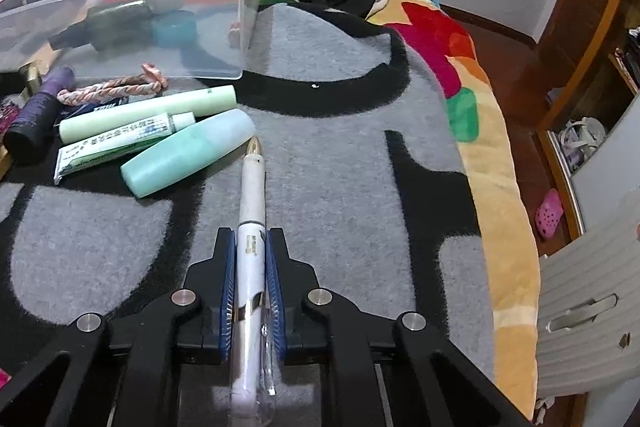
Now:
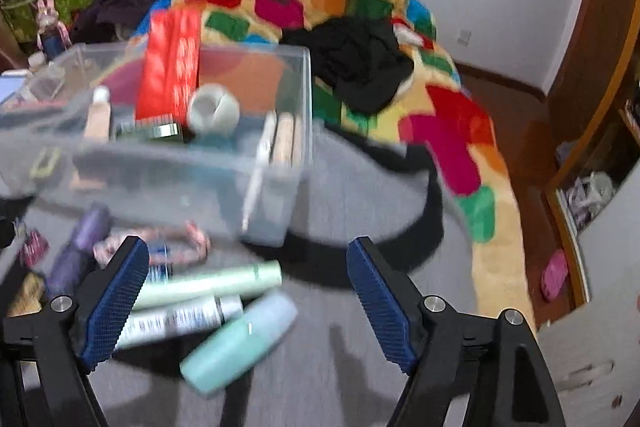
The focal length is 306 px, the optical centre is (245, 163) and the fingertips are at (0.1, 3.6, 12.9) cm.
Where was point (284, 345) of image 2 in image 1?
[240, 160]
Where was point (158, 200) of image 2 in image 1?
[125, 63]
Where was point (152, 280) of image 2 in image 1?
[106, 107]
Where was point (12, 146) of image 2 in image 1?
out of view
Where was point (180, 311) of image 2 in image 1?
[131, 125]
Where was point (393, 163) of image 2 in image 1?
[355, 29]
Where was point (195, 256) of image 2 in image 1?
[152, 89]
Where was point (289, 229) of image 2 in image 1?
[247, 67]
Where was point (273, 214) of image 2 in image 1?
[229, 50]
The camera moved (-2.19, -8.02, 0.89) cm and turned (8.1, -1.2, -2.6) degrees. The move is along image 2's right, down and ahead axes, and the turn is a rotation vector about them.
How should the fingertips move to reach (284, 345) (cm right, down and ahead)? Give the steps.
In image 1: (240, 160)
Lens distortion: too large to triangulate
Depth ≈ 14.8 cm
Right of the camera ≈ 2.2 cm
Down from the camera ≈ 10.1 cm
From the fingertips = (right, down, depth) − fingertips = (2.2, 10.1, 14.8) − (0.1, 3.6, 12.9) = (2.1, 6.5, 1.9) cm
Is that point where the fingertips would close? no
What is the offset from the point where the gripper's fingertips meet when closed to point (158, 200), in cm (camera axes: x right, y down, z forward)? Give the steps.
In image 1: (125, 63)
Lens distortion: too large to triangulate
Depth ≈ 18.6 cm
Right of the camera = (x − centre x) × depth ÷ focal length = (158 − 245) × 18.6 ÷ 306 = -5.3 cm
Down from the camera = (y − centre y) × depth ÷ focal length = (200 − 163) × 18.6 ÷ 306 = 2.2 cm
From the fingertips = (right, down, depth) − fingertips = (-5.3, 2.2, 18.6) − (0.1, 3.6, 12.9) = (-5.4, -1.4, 5.7) cm
Is that point where the fingertips would close? no
